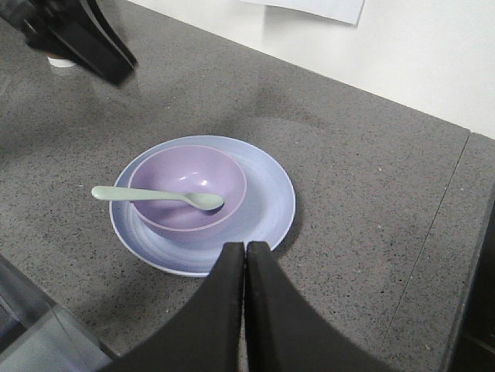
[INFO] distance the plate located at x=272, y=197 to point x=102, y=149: 24.4 centimeters
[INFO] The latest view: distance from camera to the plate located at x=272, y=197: 48.4 centimeters
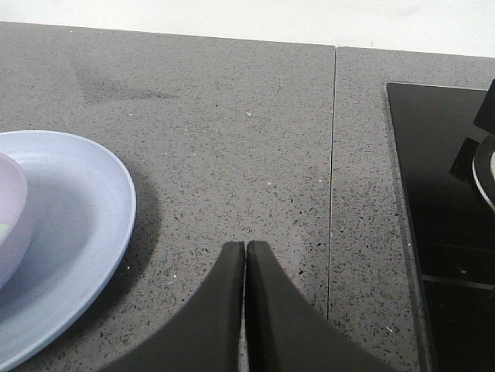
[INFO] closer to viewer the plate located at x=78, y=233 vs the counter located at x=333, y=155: The plate
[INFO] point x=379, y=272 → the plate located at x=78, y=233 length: 20.8 centimeters
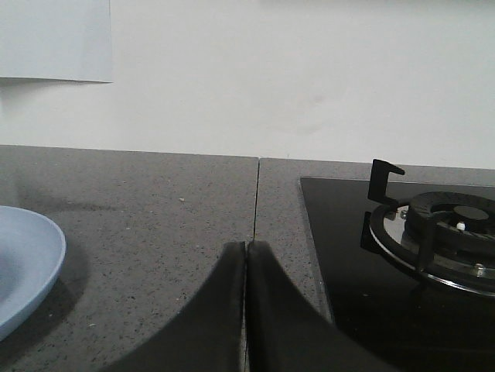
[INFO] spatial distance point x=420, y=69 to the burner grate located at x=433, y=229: 33.6 centimeters
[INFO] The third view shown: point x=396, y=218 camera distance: 40.8 centimeters
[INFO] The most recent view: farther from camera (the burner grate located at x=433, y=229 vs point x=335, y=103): Point x=335, y=103
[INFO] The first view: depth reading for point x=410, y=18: 58.3 centimeters
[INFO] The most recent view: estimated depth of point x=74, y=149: 63.4 centimeters
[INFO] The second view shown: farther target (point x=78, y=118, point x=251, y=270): Point x=78, y=118
